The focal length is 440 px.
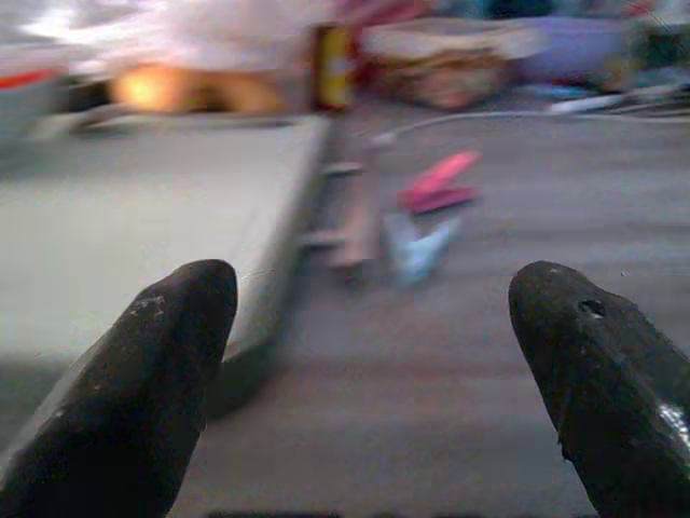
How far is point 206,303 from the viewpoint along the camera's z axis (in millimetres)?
83

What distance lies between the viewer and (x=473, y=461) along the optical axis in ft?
0.422

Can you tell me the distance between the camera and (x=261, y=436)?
0.136m

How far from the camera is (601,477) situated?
0.218 feet

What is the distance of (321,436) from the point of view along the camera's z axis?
0.136 metres

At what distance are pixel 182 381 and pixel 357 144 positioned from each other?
296 mm

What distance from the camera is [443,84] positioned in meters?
0.408

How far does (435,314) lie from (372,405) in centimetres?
5.2

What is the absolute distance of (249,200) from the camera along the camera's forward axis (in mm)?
225

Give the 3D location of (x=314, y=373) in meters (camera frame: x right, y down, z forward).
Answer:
(-0.012, 0.041, 0.156)

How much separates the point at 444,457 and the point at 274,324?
77mm

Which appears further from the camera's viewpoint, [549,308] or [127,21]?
[127,21]

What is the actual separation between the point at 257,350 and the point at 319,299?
50 mm

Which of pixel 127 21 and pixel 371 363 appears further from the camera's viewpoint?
pixel 127 21

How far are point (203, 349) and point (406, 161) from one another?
25.8 cm

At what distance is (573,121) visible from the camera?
0.385 metres

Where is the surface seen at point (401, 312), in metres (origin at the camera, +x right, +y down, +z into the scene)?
(0.022, 0.023, 0.182)

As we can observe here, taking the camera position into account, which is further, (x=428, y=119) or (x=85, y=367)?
(x=428, y=119)

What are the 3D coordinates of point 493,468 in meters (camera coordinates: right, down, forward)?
(0.042, 0.061, 0.127)

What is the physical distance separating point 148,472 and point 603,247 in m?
0.223

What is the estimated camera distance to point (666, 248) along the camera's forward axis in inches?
8.56

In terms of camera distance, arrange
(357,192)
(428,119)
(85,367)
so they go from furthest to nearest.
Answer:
(428,119), (357,192), (85,367)

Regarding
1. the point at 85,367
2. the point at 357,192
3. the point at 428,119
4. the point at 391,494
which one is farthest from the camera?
the point at 428,119
